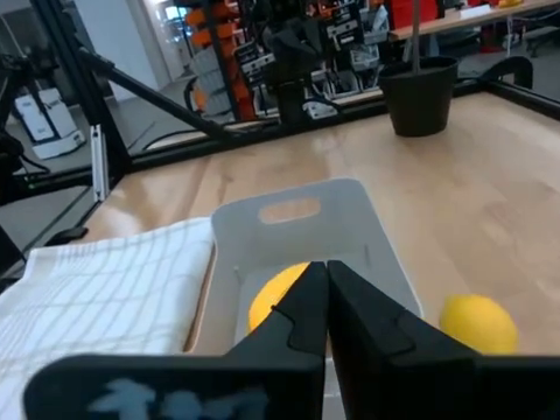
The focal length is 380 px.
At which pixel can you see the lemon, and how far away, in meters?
[478, 323], 0.224 meters

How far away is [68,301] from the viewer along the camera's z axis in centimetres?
38.2

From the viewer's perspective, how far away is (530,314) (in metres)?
0.262

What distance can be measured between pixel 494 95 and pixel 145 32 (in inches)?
210.93

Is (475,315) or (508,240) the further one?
(508,240)

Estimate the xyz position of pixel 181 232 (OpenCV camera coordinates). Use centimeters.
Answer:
(-11.9, 2.8, 45.7)

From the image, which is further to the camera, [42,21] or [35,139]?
[35,139]

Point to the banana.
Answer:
(277, 296)

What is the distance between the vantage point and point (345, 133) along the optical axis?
0.681m

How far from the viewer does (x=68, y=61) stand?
26.20 inches

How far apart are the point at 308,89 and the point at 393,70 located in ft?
0.578

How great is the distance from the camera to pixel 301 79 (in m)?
0.702

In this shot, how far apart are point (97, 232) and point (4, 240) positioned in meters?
2.485

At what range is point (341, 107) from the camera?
29.69 inches

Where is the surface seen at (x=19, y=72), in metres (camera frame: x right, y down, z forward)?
(-0.593, -0.311, 0.863)

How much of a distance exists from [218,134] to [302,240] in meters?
0.450

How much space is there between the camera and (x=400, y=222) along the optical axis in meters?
0.400

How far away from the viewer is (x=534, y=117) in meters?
0.553

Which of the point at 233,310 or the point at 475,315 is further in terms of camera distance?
the point at 233,310
